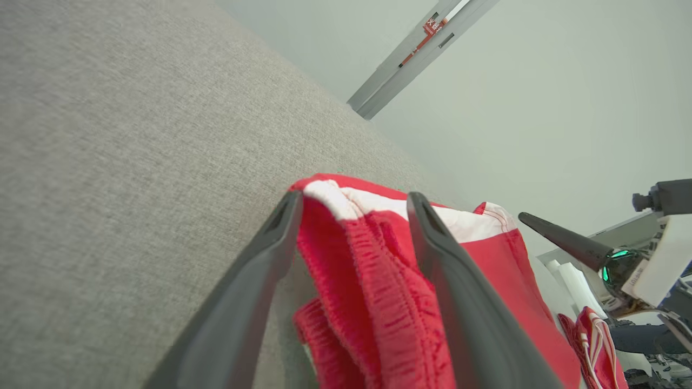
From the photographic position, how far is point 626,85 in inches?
22.88

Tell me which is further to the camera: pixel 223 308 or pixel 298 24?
pixel 298 24

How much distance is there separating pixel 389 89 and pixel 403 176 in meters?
0.386

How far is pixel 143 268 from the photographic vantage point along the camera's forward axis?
4.00 inches

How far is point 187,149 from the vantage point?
0.142 meters

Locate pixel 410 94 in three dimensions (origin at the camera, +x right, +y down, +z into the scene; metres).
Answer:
(0.150, -0.216, 0.628)

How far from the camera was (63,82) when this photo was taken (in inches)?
4.65

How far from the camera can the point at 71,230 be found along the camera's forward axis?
93 mm

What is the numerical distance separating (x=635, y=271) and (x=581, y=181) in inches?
26.55

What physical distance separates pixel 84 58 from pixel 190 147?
7.1cm

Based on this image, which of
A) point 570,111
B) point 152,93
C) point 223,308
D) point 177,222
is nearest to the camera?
point 223,308

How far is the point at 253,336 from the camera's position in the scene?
0.062 metres

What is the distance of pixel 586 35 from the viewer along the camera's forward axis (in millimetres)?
518

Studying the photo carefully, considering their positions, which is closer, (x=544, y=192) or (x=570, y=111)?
(x=570, y=111)

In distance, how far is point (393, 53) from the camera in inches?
22.25

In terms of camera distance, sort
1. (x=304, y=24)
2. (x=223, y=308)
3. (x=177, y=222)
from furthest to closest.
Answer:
(x=304, y=24), (x=177, y=222), (x=223, y=308)

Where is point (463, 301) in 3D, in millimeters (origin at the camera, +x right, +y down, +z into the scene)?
(28, 29, 64)

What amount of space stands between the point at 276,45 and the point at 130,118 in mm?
508

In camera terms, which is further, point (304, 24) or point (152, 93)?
point (304, 24)

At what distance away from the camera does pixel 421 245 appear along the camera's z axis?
0.085 m

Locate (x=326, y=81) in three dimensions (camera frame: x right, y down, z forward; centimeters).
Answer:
(-4.8, -24.2, 61.5)

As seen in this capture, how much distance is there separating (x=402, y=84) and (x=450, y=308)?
615mm

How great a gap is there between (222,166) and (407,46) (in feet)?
1.737
